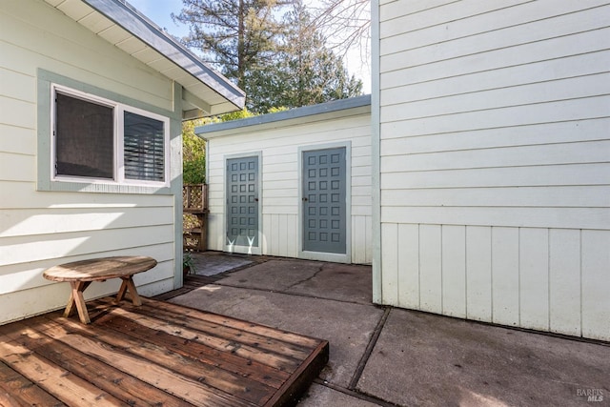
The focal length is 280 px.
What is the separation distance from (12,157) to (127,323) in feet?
4.83

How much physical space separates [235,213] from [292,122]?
2232 millimetres

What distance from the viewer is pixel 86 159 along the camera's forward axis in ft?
7.98

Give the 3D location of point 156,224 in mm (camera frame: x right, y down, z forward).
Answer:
(-1618, 229, 3004)

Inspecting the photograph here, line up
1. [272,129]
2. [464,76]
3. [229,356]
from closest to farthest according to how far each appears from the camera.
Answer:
[229,356] < [464,76] < [272,129]

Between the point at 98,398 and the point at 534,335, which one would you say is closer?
the point at 98,398

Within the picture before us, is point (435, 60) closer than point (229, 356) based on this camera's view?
No

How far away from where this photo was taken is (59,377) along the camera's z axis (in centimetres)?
138

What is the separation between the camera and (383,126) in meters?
2.74

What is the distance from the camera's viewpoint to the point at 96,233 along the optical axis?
2.50 meters

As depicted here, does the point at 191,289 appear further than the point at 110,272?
Yes

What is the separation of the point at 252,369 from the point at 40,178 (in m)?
2.17

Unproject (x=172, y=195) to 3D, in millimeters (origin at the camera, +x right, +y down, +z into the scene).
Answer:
(-1526, -88, 3158)

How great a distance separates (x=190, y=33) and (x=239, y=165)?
7586 mm

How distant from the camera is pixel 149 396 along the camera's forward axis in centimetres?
124

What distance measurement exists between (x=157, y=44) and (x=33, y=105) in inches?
42.9

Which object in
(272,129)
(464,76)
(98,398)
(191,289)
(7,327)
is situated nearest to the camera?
(98,398)

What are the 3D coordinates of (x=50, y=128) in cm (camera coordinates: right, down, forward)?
(-202, -60, 218)

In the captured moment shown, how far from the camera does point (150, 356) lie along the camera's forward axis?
1584 millimetres

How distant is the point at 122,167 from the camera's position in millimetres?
2670

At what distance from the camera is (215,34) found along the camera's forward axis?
1016cm

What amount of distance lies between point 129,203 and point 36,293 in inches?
38.6

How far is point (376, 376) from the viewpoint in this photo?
1.62 metres
